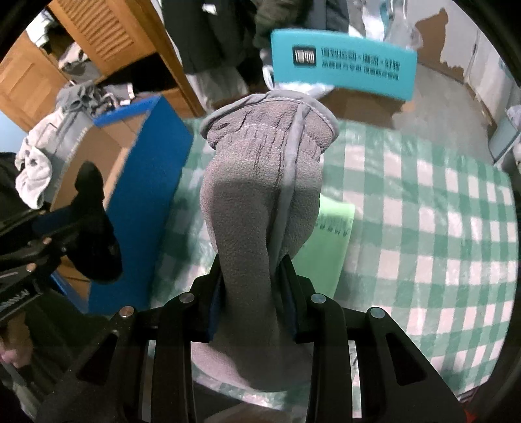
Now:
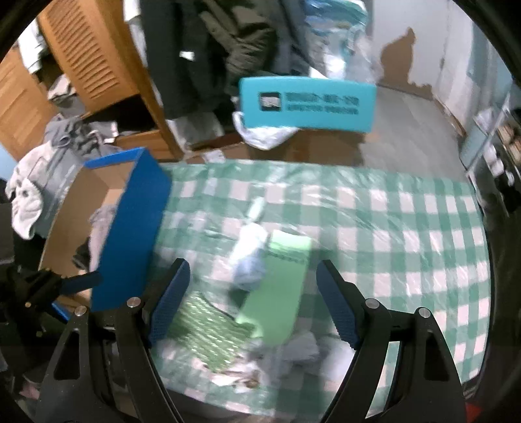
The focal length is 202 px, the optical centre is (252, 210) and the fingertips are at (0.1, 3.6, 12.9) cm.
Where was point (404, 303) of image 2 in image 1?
[442, 293]
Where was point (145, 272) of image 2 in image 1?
[159, 236]
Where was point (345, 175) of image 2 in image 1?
[392, 139]
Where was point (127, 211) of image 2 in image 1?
[138, 165]
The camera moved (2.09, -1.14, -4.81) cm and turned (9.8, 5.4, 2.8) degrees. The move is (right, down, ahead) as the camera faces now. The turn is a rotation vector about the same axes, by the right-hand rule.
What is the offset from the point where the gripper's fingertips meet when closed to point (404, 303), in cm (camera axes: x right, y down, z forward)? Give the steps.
Match in image 1: (442, 293)
Lens distortion: too large to triangulate
Depth by eye ≈ 21.2 cm
Right of the camera ≈ 22.7 cm
Down from the camera ≈ 13.9 cm
From the fingertips = (right, down, depth) - fingertips = (22.7, 13.9, 21.2) - (0.1, 3.6, 12.9) = (22.6, 10.3, 8.3) cm
Would closing now pinch that exact spot? no
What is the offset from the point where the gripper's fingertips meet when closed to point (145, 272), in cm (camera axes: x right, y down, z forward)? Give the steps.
Match in image 1: (159, 236)
Lens distortion: too large to triangulate
Depth by eye ≈ 29.7 cm
Right of the camera ≈ -18.2 cm
Down from the camera ≈ 10.5 cm
From the fingertips = (right, down, depth) - fingertips = (-18.2, 10.5, 29.7) - (0.1, 3.6, 12.9) = (-18.3, 6.9, 16.8) cm
Would closing now pinch that exact spot? no
